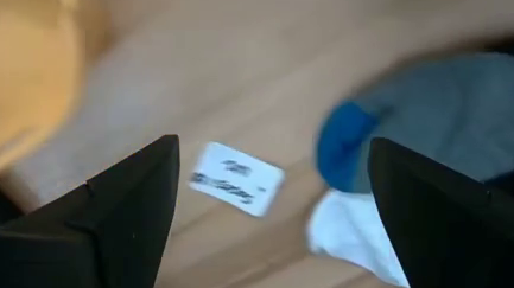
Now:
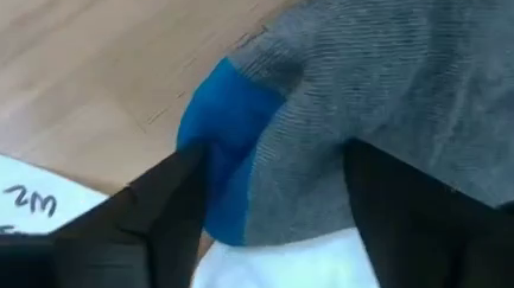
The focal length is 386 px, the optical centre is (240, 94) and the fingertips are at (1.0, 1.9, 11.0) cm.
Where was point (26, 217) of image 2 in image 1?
[233, 177]
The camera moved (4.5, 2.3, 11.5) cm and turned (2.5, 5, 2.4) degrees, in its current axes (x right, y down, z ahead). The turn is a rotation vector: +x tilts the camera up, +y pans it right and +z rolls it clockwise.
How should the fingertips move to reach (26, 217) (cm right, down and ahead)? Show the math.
Same point in image 1: (233, 177)
Lens distortion: small
Corrected for the turn = (233, 177) rotated by (-2.5, -5, -2.4) degrees = (203, 196)
Disparity in x = 203 − 26 = 177 px
Pixels from centre = 203 − 240 = -37 px
Depth = (focal length × move right − pixels from centre × move ahead) ÷ disparity = (386 × 4.5 − (-37) × 11.5) ÷ 177 = (1737 − (-425.5)) ÷ 177 = 2162.5 ÷ 177 = 12.2 cm
Right of the camera = (x − centre x) × depth ÷ focal length = (26 − 240) × 12.2 ÷ 386 = -6.8 cm
Down from the camera = (y − centre y) × depth ÷ focal length = (217 − 94) × 12.2 ÷ 386 = 3.9 cm
Offset = (right, down, depth) − fingertips = (-6.8, 3.9, 12.2) − (1.0, 1.9, 11.0) = (-7.8, 2.0, 1.2) cm
Would closing now pinch that exact spot? no
